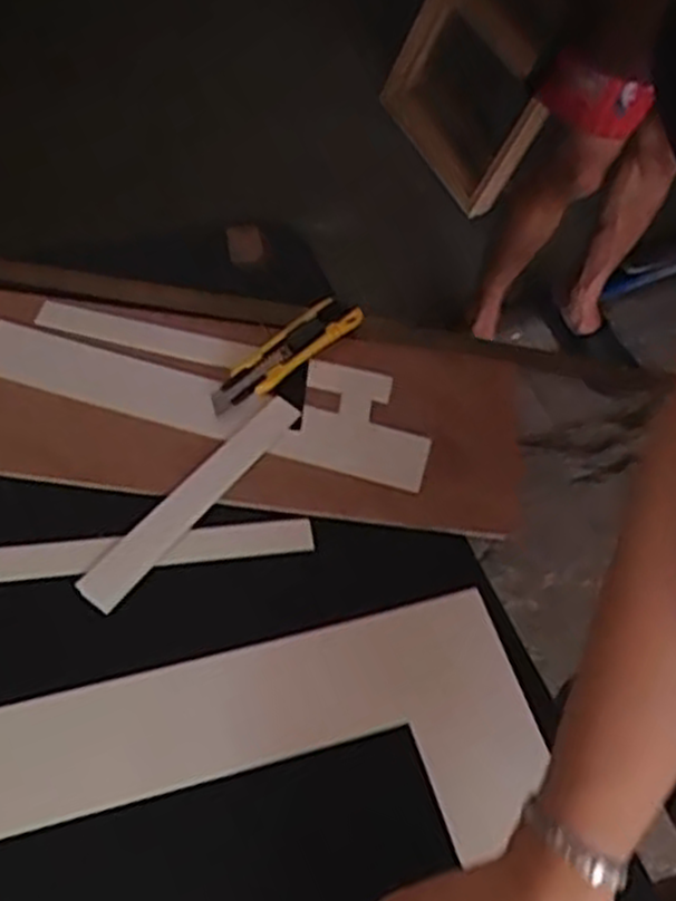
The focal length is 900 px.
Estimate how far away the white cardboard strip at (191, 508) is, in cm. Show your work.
Edge pixels: (88, 601), (287, 403)
True size across the line of sight ≈ 20.8 cm
Apparent size = √((287 - 88)² + (601 - 403)²) = 281 px
Depth = focal length × true size / apparent size = 900 × 20.8 / 281 = 66.6 cm
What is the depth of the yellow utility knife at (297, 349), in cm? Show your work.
Edge pixels: (213, 411), (352, 304)
True size across the line of sight ≈ 14.4 cm
Apparent size = √((352 - 213)² + (411 - 304)²) = 175 px
Depth = focal length × true size / apparent size = 900 × 14.4 / 175 = 74.1 cm
